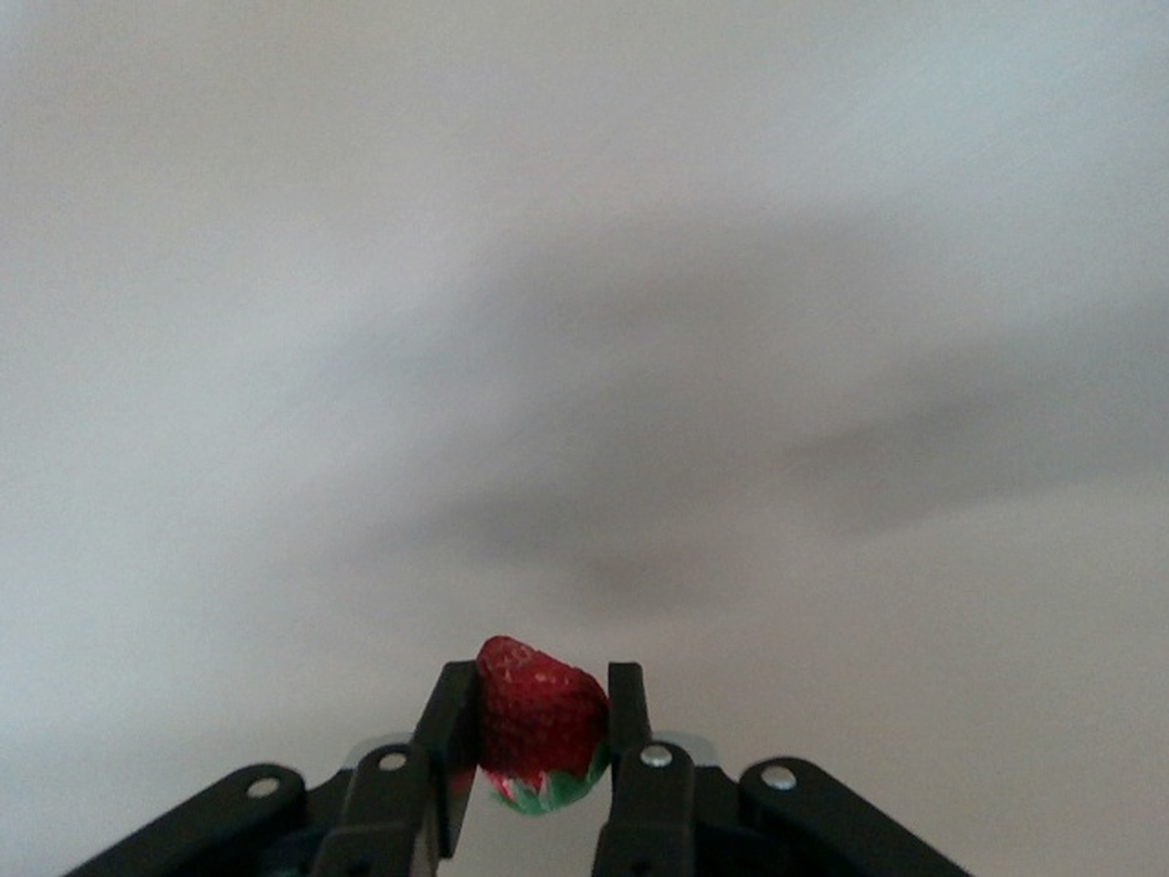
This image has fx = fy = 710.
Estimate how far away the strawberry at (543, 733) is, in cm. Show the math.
True size ≈ 3.4 cm
Endpoints: (542, 650), (545, 813)
Apparent size = √((545 - 542)² + (813 - 650)²) = 163 px
Depth = focal length × true size / apparent size = 710 × 3.4 / 163 = 14.8 cm
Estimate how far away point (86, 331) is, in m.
0.297
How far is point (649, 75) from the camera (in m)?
0.216
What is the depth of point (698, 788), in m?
0.114
